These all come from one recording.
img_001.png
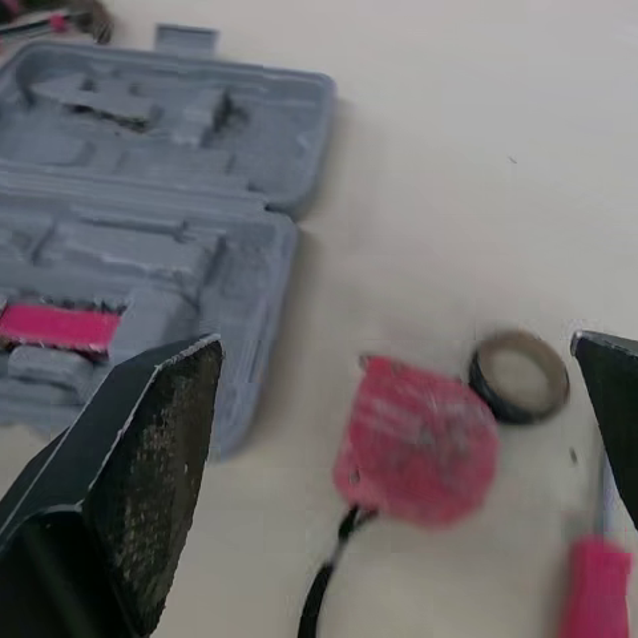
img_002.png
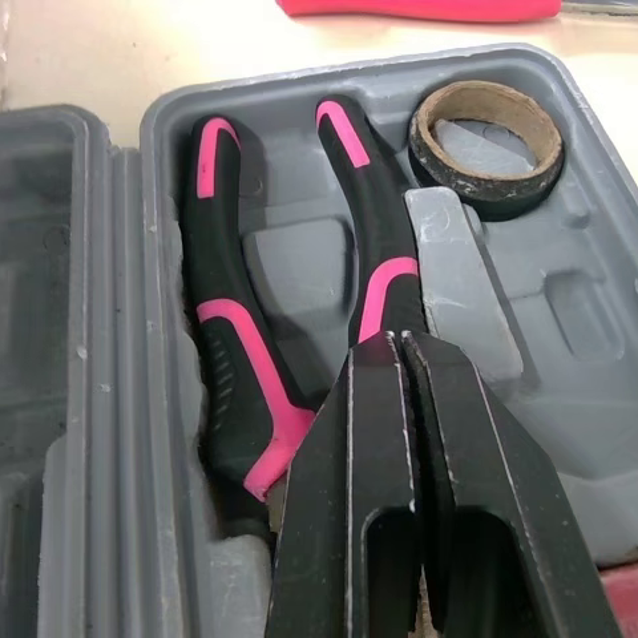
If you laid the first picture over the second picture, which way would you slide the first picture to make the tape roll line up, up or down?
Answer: up
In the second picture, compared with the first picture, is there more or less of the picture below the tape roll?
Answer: more
